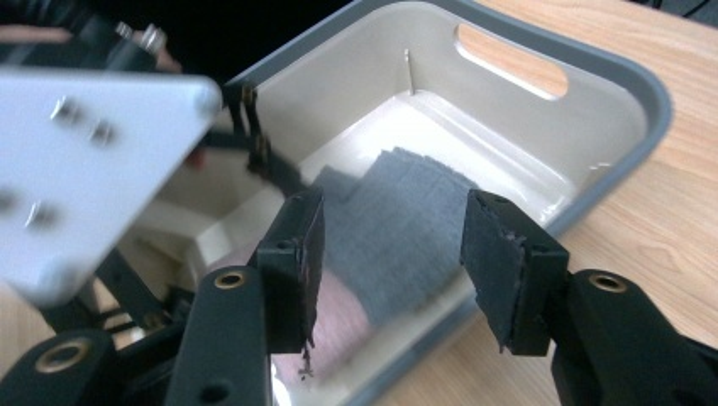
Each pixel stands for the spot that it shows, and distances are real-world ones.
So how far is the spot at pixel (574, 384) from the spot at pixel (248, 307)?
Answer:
5.8 centimeters
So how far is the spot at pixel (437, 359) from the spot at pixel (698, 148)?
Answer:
21.3 centimeters
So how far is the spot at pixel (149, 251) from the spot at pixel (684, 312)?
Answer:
31.2 centimeters
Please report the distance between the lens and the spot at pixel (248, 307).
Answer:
6.1 centimeters
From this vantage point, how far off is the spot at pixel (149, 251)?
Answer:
24.5 centimeters
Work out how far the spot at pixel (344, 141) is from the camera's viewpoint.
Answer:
29.7 centimeters
